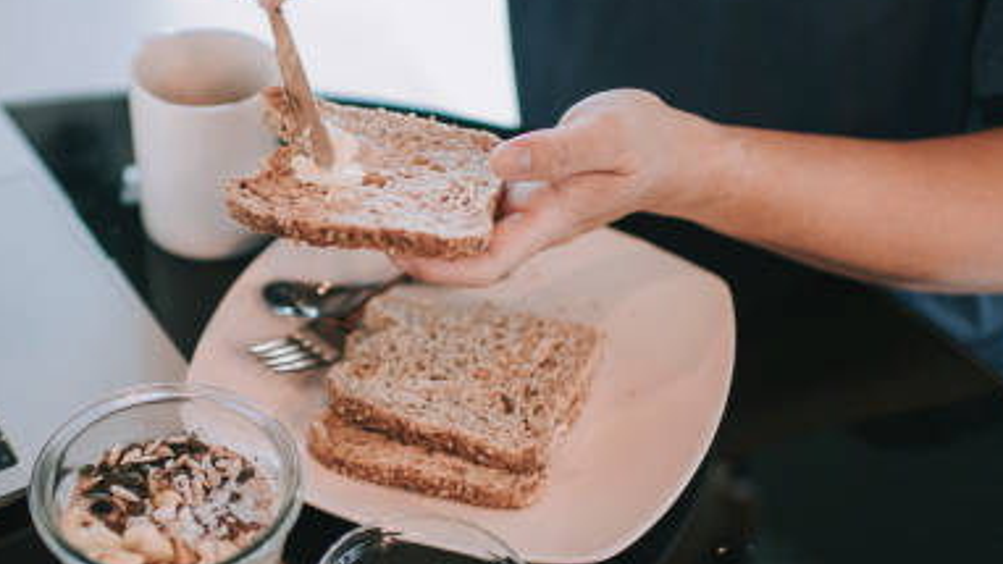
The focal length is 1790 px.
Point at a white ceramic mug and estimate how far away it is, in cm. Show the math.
Position in the image: (198, 135)
Edge pixels: (190, 258), (206, 30)
Apparent size = sqrt((206 - 190)**2 + (258 - 30)**2) = 229 px
Actual size ~ 11.0 cm
Depth = focal length * actual size / apparent size = 1790 * 11.0 / 229 = 86.0 cm
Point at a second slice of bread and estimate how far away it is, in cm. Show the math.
Position in the image: (374, 184)
Edge pixels: (232, 179), (502, 190)
Apparent size = sqrt((502 - 232)**2 + (190 - 179)**2) = 270 px
Actual size ~ 12.3 cm
Depth = focal length * actual size / apparent size = 1790 * 12.3 / 270 = 81.5 cm
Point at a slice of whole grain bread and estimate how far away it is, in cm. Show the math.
Position in the image: (466, 379)
Edge pixels: (332, 368), (586, 389)
Apparent size = sqrt((586 - 332)**2 + (389 - 368)**2) = 255 px
Actual size ~ 11.1 cm
Depth = focal length * actual size / apparent size = 1790 * 11.1 / 255 = 77.9 cm
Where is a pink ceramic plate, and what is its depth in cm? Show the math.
Position in the image: (610, 428)
Edge pixels: (195, 365), (725, 397)
Apparent size = sqrt((725 - 195)**2 + (397 - 365)**2) = 531 px
Actual size ~ 23.6 cm
Depth = focal length * actual size / apparent size = 1790 * 23.6 / 531 = 79.6 cm
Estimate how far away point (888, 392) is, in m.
0.818
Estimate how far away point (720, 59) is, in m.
0.964
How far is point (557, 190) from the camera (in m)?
0.778
